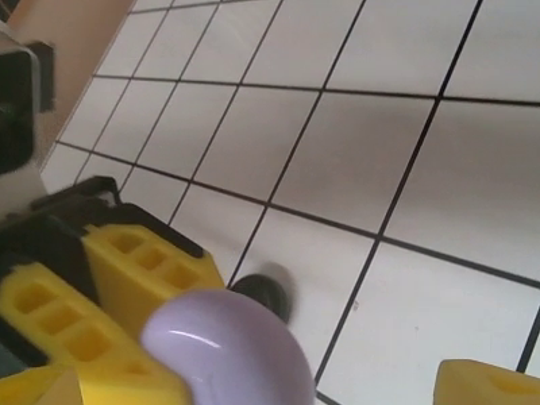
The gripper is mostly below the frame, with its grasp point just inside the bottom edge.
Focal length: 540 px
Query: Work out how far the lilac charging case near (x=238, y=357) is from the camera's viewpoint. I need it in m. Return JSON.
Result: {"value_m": 0.12}
